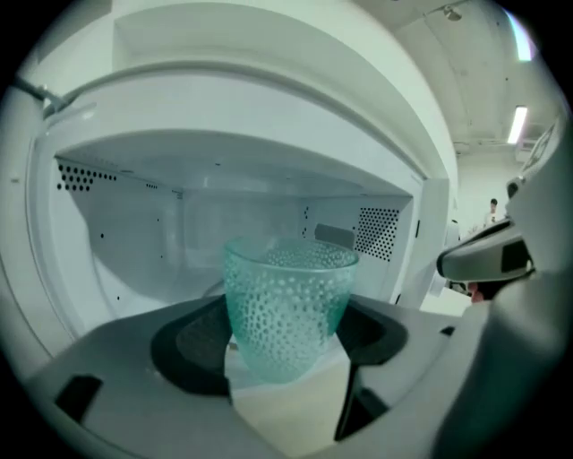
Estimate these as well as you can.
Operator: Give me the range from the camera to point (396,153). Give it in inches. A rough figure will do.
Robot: 3
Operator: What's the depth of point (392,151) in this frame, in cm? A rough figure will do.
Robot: 8
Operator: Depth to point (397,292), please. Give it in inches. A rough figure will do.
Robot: 5
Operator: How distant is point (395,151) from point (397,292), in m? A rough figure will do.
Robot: 0.16
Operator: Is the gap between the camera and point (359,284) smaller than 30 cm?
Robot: Yes
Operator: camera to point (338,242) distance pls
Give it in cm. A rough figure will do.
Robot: 23
